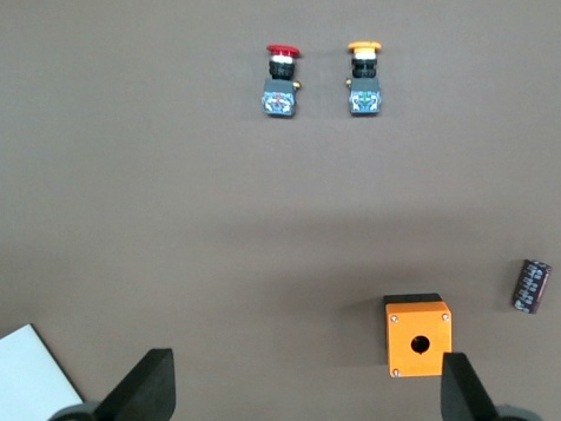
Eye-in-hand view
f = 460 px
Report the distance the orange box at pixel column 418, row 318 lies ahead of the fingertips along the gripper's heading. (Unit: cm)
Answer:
~34.7 cm
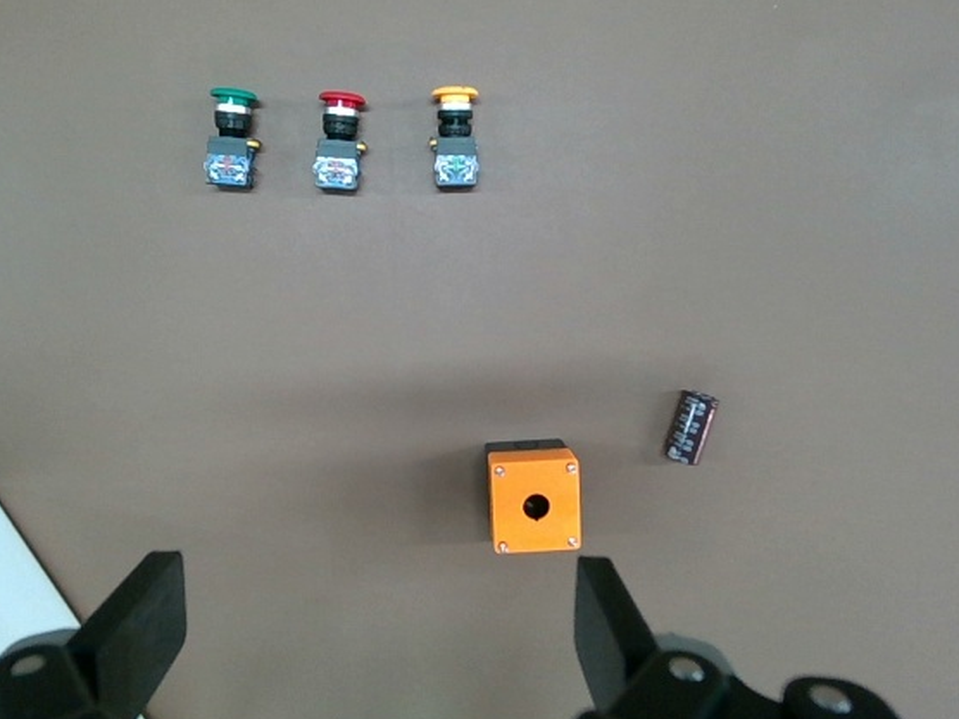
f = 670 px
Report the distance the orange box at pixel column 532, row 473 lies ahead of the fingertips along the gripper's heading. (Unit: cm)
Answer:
~37.5 cm
